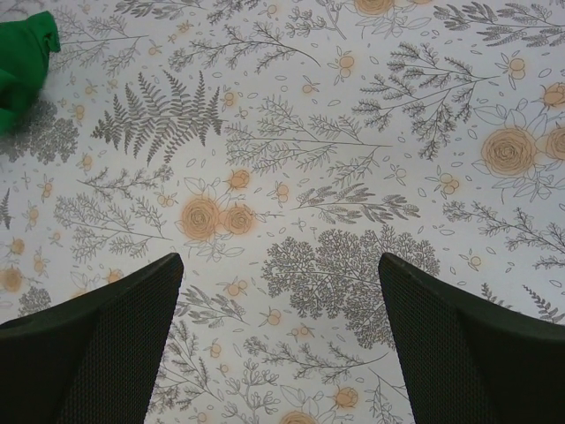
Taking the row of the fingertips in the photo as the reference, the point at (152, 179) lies above it.
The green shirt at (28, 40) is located 0.422 m from the end effector's fingertips.
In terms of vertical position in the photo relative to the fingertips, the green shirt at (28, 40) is further up.
